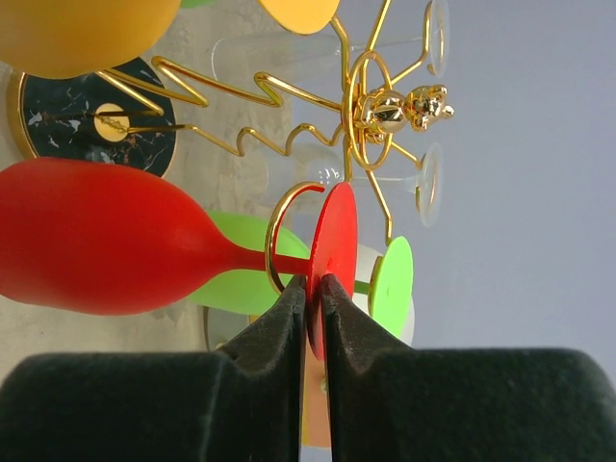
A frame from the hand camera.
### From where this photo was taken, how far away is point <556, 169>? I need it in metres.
0.493 metres

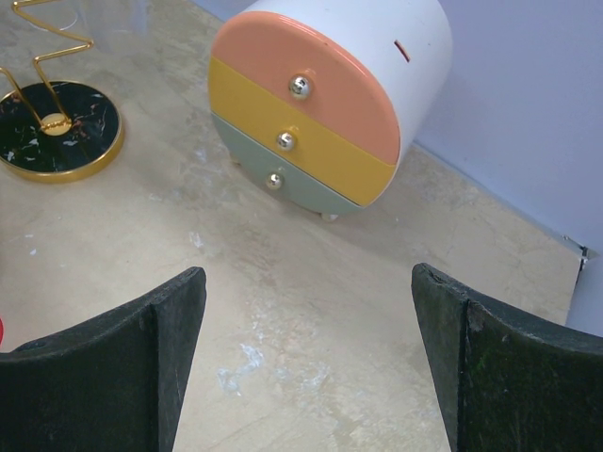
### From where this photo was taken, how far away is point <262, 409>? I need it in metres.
0.405 metres

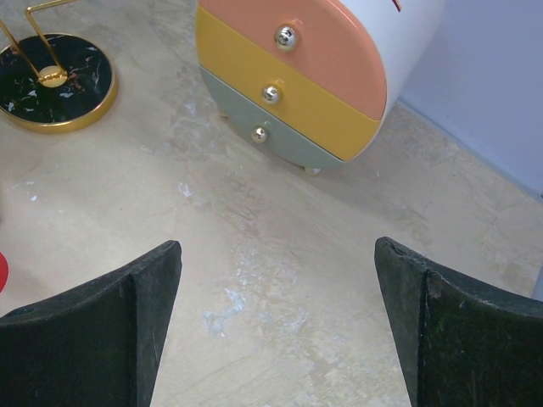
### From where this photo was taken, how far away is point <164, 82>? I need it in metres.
0.498 metres

